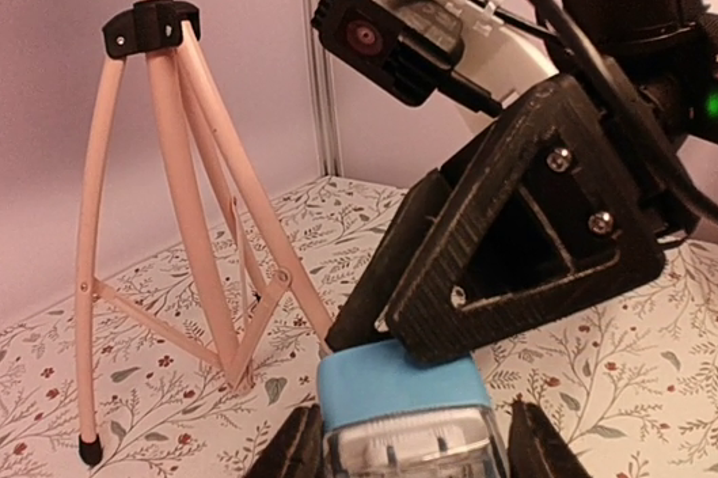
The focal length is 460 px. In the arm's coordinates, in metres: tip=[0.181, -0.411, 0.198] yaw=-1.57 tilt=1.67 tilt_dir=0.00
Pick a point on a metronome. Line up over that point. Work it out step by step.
Metronome: pixel (398, 409)
Going straight down, the gripper lands at: (416, 426)
Gap right in the image ≈ -0.003 m
Gap up in the image ≈ -0.003 m
Image right, in the arm's axes = (cos(yaw), sin(yaw)) = (cos(-1.57), sin(-1.57)) = (0.001, -1.000)
Image up, in the arm's axes = (-sin(yaw), cos(yaw)) = (1.000, 0.001)
Move = gap right × image right + gap up × image up = -0.003 × (0.001, -1.000) + (-0.003) × (1.000, 0.001) = (-0.003, 0.003) m
Target = tip + move = (0.181, -0.411) + (-0.003, 0.003) = (0.178, -0.408) m
Length of the move = √((-0.003)² + 0.003²) = 0.004 m
Lined up before the move (within 0.02 m)? 0.004 < 0.02, so yes
